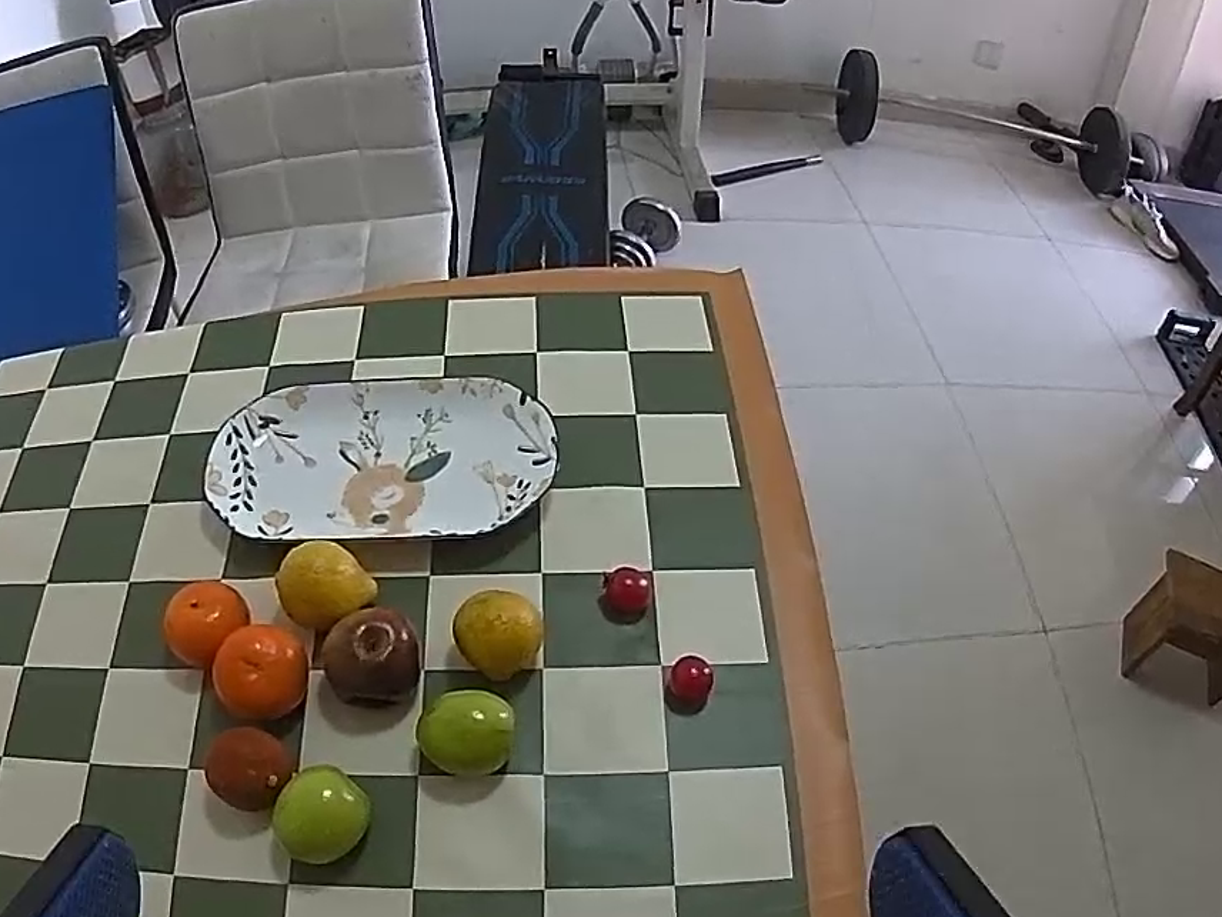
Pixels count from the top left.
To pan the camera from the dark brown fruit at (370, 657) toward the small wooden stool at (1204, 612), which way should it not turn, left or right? left
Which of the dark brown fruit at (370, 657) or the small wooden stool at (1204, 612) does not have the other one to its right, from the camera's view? the small wooden stool
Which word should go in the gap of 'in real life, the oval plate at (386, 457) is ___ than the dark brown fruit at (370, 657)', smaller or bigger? bigger
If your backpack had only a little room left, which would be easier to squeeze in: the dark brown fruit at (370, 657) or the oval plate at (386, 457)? the dark brown fruit
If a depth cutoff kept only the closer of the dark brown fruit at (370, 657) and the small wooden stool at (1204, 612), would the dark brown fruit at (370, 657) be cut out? no
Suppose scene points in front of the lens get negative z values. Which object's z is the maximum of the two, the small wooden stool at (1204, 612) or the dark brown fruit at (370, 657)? the dark brown fruit
